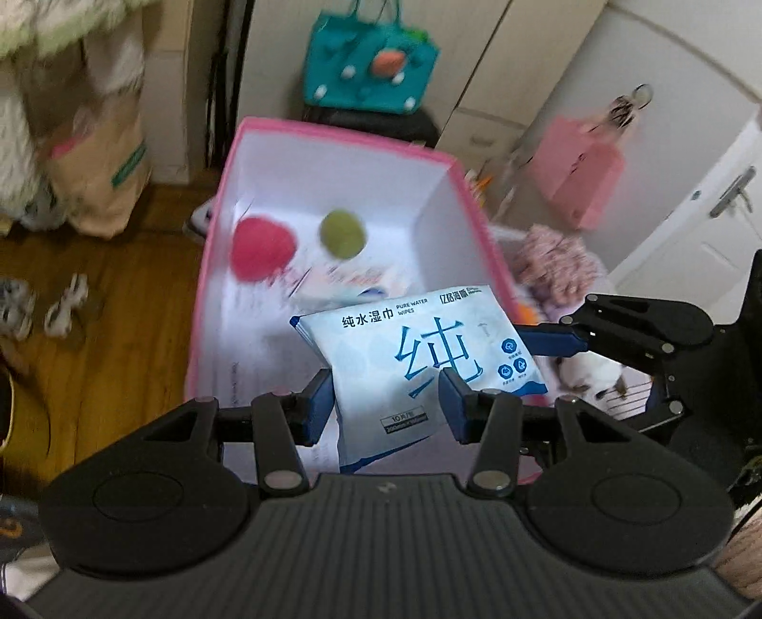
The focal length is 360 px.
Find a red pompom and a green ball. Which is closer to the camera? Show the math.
Red pompom: pixel (263, 250), depth ≈ 27.8 cm
Green ball: pixel (342, 233), depth ≈ 32.8 cm
Compare the depths: 27.8 < 32.8
Closer: red pompom
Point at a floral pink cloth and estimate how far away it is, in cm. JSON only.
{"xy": [551, 263], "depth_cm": 37.7}
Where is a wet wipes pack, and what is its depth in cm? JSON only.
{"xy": [385, 351], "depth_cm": 16.9}
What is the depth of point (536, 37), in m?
0.841
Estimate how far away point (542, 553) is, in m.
0.037
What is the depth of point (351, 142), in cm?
29.1
